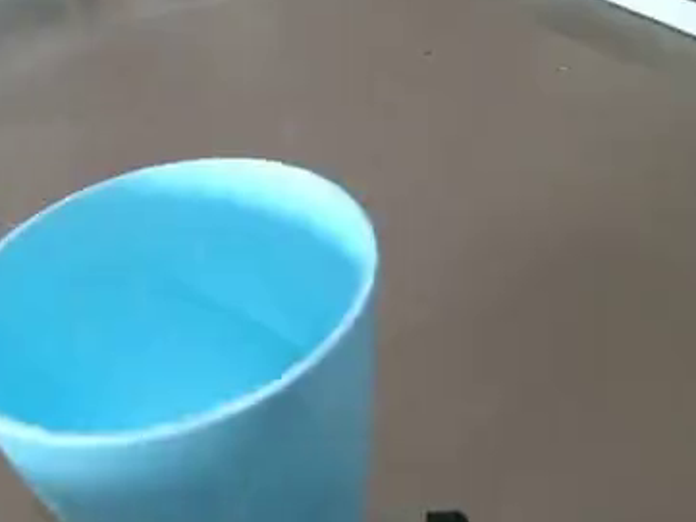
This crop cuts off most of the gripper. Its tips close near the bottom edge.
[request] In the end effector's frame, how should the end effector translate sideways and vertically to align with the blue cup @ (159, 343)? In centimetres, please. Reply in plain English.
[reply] The alignment correction needed for the blue cup @ (159, 343) in the gripper's frame is 1.2 centimetres to the left and 3.4 centimetres up.
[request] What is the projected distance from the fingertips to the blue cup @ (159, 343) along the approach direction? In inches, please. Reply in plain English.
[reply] The fingertips would draw level with the blue cup @ (159, 343) after a forward move of 0.6 inches.
